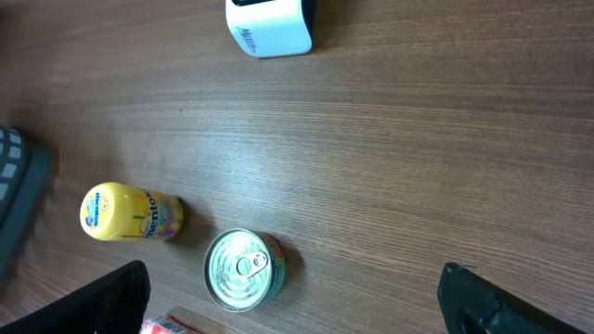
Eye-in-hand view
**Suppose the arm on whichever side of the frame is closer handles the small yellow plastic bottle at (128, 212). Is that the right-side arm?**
No

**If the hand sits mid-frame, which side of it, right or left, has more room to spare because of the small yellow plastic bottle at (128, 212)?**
Right

